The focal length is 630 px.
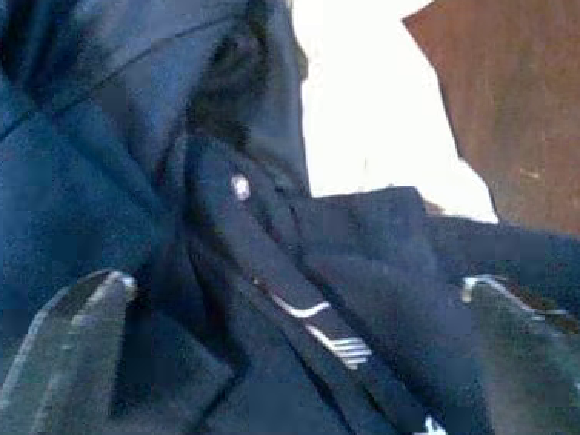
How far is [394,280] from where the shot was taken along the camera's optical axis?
0.795 ft

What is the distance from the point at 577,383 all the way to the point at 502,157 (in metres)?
0.201

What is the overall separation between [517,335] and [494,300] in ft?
0.038

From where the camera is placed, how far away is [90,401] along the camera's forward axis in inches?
3.40

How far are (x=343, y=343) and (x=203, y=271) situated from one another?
2.46 inches

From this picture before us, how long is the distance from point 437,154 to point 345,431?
0.117 metres

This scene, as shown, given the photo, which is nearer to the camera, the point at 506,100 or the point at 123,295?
the point at 123,295

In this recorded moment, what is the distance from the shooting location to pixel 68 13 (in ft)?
0.766

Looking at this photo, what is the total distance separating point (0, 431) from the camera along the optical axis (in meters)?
0.066

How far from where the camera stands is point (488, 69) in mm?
272

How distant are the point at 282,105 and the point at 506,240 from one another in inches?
4.14

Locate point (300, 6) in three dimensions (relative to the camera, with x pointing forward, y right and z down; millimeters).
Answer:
(265, 4, -89)

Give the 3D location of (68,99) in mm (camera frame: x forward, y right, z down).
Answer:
(223, -80, -43)

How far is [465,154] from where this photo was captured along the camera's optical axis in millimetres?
268

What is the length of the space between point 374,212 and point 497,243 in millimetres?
49

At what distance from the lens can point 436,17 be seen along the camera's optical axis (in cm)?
27.4

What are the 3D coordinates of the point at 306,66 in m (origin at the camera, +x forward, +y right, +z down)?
(0.265, 0.007, -0.063)

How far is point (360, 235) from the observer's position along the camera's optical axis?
0.822ft

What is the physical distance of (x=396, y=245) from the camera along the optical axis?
0.246 metres
